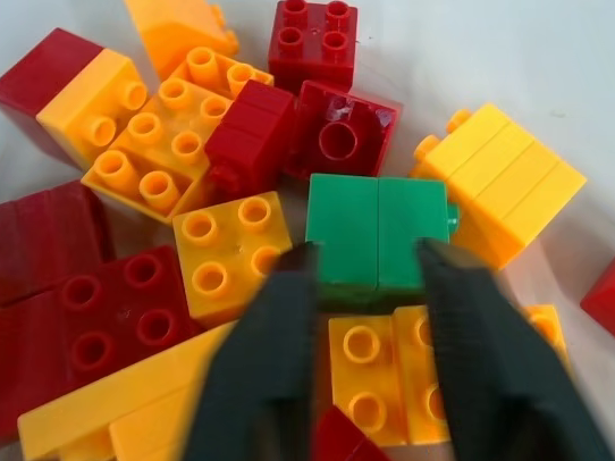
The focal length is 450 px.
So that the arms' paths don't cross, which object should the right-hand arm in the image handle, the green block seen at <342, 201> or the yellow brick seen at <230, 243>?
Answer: the green block
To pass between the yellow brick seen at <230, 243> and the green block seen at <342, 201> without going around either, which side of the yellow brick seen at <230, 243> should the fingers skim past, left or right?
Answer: right
